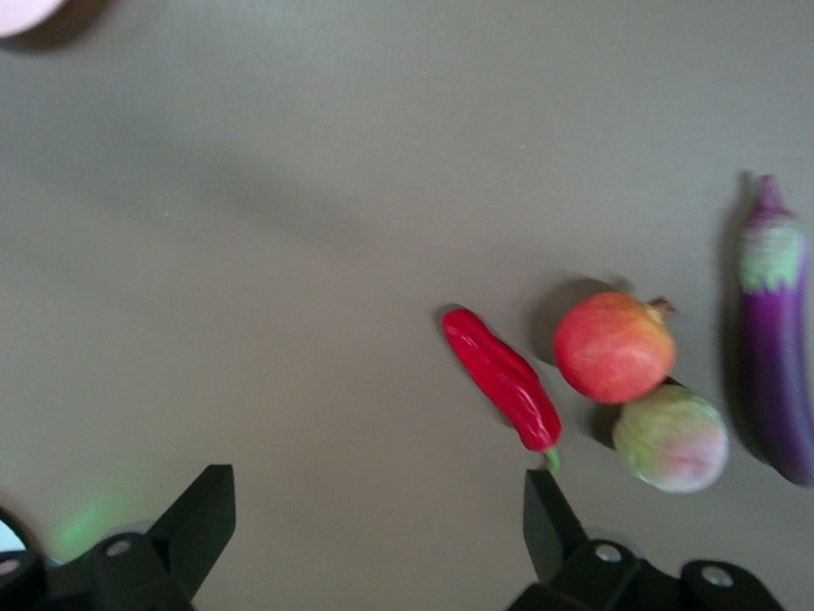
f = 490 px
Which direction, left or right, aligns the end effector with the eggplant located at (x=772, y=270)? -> Right
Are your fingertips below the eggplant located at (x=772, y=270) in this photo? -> Yes
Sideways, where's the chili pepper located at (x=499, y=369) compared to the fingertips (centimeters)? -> 7.7 centimeters right
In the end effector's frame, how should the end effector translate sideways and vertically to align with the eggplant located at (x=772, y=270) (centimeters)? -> 25.0 centimeters right and 7.5 centimeters up
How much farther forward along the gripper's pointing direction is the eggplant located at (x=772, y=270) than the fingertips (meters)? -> About 0.168 meters
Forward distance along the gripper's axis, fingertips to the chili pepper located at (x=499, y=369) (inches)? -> About 8.4 inches
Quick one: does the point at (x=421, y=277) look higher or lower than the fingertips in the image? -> Higher
